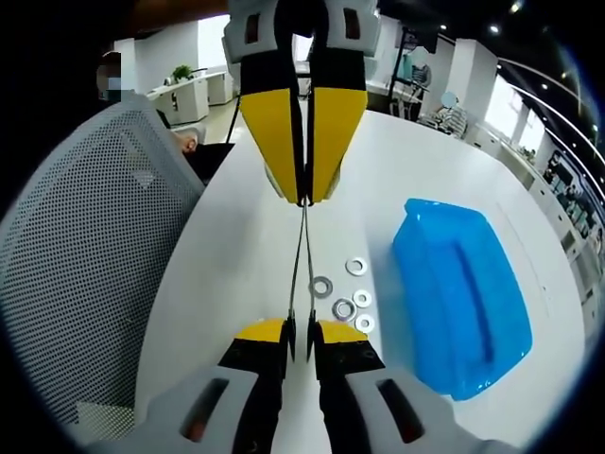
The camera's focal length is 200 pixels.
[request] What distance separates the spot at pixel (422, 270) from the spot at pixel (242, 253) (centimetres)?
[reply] 15.2
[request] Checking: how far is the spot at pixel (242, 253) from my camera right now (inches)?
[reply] 6.8
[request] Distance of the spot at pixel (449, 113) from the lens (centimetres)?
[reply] 139.3
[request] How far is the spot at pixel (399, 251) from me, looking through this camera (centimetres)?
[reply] 17.5
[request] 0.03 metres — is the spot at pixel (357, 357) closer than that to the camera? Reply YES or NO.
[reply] NO
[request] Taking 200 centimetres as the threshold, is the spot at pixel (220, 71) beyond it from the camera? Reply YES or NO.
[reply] YES
